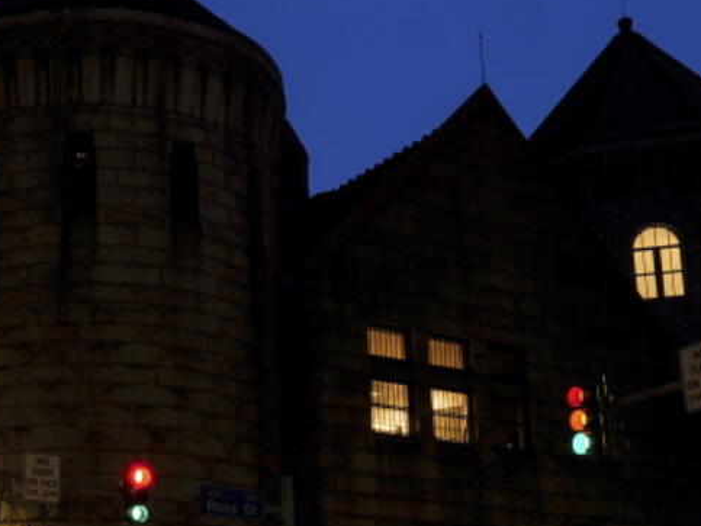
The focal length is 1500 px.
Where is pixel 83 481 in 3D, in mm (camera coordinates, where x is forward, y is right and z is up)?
(30980, -5624, -4592)

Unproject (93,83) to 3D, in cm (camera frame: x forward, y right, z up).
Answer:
(3454, -593, 413)

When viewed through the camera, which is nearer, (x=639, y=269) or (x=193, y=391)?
(x=193, y=391)

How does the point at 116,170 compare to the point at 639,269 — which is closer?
the point at 116,170

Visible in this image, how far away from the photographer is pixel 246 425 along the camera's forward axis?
33.5m

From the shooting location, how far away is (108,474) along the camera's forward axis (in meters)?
31.2

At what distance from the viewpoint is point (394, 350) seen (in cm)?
3740

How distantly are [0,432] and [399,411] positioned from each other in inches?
400

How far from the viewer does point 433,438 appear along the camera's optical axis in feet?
121

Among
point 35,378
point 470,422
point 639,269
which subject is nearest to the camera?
point 35,378

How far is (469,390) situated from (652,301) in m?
19.9

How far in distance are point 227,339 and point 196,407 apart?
1.97 meters

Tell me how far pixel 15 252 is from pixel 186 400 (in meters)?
5.21

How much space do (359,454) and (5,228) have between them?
9798 mm

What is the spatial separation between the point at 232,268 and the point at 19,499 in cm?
761

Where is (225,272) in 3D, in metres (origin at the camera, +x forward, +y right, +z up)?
(34.57, -2.89, -0.22)

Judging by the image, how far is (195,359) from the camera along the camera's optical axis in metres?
33.1

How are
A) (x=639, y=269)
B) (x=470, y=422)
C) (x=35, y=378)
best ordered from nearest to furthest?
(x=35, y=378) < (x=470, y=422) < (x=639, y=269)

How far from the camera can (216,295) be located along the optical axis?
34.1 m

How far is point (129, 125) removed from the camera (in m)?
34.5

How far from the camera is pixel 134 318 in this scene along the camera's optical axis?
32780mm

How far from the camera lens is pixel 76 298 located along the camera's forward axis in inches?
1289
